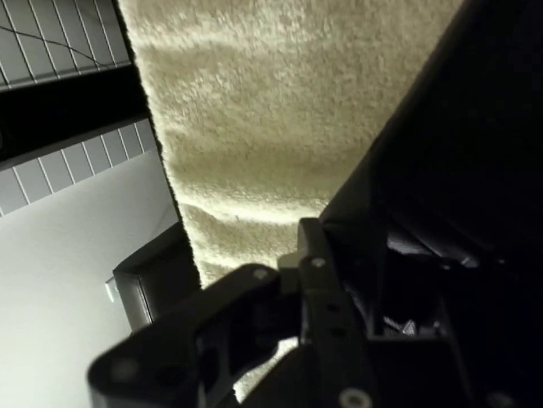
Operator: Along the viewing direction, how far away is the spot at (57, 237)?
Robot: About 1191 mm
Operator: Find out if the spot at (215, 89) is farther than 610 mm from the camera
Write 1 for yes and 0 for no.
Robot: 0
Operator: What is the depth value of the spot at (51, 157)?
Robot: About 1137 mm
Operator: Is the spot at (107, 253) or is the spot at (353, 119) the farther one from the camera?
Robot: The spot at (107, 253)
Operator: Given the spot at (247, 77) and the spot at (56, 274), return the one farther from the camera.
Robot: The spot at (56, 274)
